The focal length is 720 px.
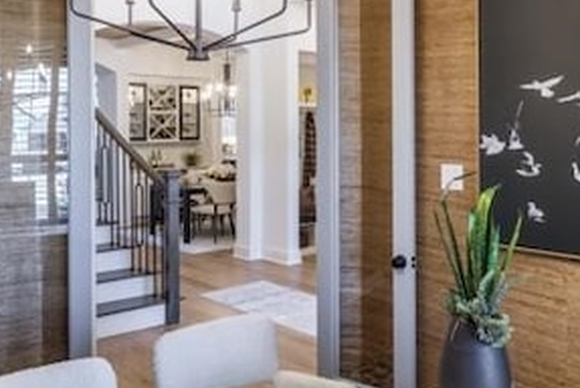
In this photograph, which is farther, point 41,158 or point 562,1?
point 41,158

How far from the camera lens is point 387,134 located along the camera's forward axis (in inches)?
137

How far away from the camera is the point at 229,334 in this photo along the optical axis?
2.47m

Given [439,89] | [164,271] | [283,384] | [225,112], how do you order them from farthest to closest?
1. [225,112]
2. [164,271]
3. [439,89]
4. [283,384]

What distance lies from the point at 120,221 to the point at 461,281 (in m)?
5.47

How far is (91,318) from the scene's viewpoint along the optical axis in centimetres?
348

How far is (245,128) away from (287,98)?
2.33 feet

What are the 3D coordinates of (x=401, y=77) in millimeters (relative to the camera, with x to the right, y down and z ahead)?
(504, -519, 3257)

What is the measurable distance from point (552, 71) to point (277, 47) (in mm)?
5644

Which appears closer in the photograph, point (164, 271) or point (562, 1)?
point (562, 1)

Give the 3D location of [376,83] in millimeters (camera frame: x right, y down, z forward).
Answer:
(425, -530, 3516)

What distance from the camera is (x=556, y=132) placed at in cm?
276

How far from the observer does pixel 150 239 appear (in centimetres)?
648

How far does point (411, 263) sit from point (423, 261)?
0.33 ft

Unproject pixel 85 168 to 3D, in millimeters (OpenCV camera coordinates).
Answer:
(-958, -114, 3470)

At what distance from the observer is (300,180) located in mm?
8640

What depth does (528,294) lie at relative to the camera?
9.62 feet

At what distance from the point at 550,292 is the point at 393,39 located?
1329mm

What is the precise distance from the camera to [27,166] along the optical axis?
11.3ft

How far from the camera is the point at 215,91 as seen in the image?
12714 mm

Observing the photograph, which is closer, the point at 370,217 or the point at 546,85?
the point at 546,85

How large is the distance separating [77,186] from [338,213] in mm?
1250

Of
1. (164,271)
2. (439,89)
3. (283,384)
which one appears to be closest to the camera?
(283,384)
